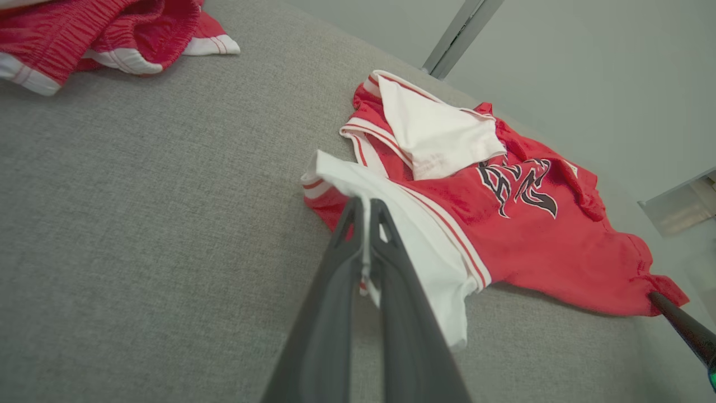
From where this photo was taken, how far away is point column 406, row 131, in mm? Looks like 241 millimetres.
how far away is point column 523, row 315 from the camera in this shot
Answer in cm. 21.2 centimetres, roughly.
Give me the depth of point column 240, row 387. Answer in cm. 12.7 centimetres or so.
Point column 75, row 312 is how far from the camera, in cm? Roughly 11.4 centimetres from the viewpoint.
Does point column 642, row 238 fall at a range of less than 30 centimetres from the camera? no
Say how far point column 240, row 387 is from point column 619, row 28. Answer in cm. It comes to 95.9 centimetres.
